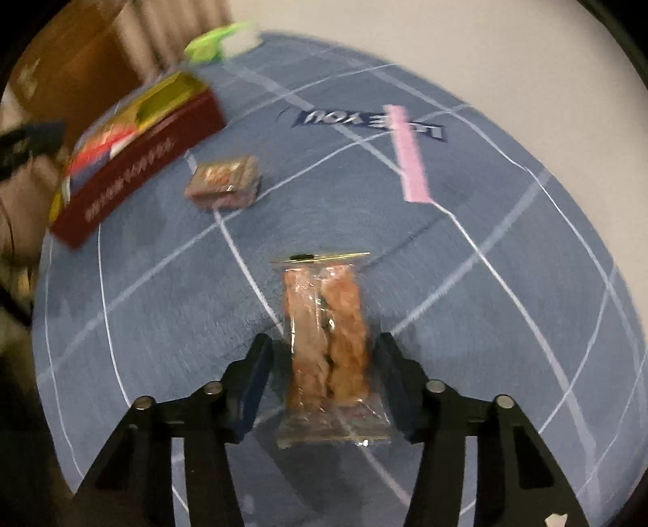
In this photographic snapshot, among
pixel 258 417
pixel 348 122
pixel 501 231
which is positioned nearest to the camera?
pixel 258 417

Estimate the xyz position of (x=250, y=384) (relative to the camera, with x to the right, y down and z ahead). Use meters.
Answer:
(-0.026, 0.039, 0.082)

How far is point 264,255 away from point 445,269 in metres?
0.108

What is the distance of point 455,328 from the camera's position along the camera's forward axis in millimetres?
123

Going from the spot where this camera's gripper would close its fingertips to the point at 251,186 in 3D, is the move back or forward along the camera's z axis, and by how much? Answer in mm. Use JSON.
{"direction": "forward", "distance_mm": 24}

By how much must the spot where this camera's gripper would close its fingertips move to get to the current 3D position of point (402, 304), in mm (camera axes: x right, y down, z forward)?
(42, -22, 1)

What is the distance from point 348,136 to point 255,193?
9.4 cm

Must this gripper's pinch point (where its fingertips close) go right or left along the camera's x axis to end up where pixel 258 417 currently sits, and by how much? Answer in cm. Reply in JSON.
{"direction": "left", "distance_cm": 3.5}

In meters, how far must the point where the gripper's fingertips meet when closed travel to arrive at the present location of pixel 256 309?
0.043

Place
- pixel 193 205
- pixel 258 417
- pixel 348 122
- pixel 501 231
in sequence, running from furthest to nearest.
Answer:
pixel 348 122 → pixel 193 205 → pixel 501 231 → pixel 258 417

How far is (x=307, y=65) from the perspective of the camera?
10.31 inches

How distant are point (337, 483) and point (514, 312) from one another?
142mm

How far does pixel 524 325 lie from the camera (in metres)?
0.117

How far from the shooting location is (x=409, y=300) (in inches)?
5.15

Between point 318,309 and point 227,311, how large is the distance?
0.056 m

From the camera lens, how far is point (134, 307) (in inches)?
5.56

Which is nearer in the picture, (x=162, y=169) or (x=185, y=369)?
(x=185, y=369)

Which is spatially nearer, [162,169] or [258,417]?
[258,417]

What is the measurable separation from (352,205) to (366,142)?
7.0 cm

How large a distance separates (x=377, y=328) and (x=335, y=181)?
10.3 centimetres

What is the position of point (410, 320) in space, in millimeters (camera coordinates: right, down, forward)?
(47, 24, 127)

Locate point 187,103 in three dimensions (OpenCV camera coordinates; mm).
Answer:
(-123, -157, 162)

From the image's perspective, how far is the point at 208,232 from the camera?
15.8cm

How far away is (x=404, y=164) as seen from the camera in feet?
0.552

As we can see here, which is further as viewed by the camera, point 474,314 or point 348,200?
point 348,200

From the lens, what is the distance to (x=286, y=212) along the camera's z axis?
15.8 centimetres

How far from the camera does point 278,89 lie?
0.232m
